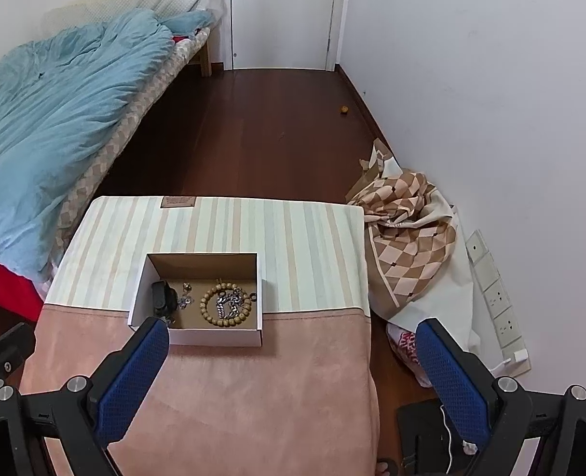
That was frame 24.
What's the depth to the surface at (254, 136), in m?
approx. 1.53 m
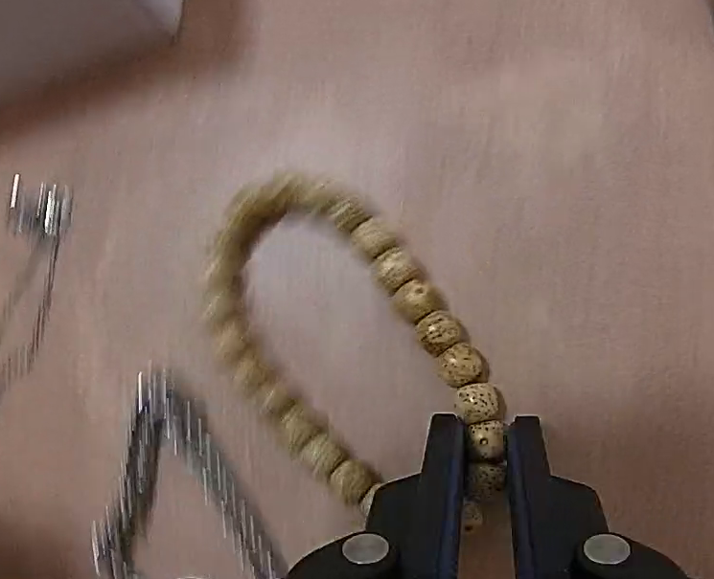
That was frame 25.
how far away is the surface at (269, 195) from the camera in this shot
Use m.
approx. 0.15 m
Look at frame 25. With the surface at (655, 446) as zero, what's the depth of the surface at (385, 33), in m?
approx. 0.03 m
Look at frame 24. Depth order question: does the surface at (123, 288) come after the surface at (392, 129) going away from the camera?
no
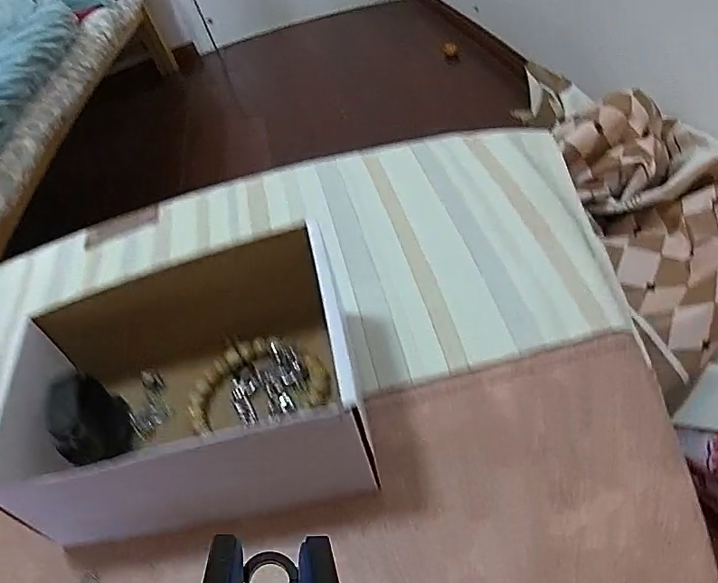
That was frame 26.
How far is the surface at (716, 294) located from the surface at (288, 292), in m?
approx. 0.53 m
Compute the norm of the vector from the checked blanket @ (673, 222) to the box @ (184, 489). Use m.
approx. 0.70 m
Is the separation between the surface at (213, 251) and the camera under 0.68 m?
yes
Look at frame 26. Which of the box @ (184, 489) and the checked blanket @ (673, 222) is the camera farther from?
the checked blanket
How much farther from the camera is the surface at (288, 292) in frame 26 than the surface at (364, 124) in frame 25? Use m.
0.17 m
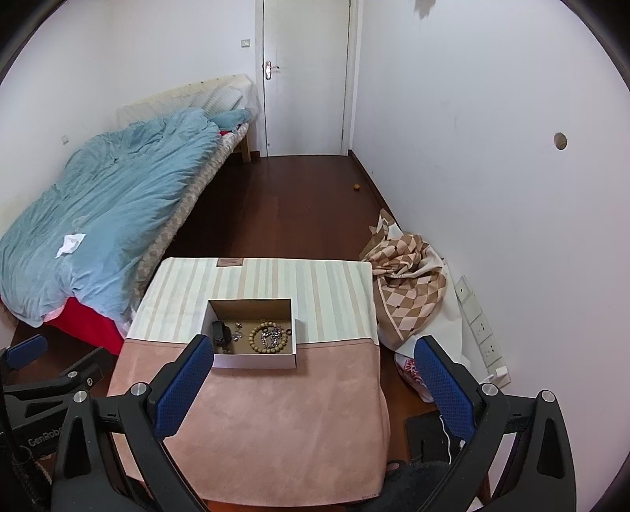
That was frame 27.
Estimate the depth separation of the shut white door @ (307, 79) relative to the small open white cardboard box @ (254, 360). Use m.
approx. 1.38 m
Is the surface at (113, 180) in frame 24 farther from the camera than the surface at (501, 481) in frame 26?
yes
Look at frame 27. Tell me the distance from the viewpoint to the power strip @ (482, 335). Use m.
approx. 0.67 m
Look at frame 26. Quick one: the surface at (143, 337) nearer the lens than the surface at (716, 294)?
yes
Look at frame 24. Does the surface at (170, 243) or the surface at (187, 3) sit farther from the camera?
the surface at (187, 3)
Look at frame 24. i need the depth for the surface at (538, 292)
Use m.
approx. 0.51 m
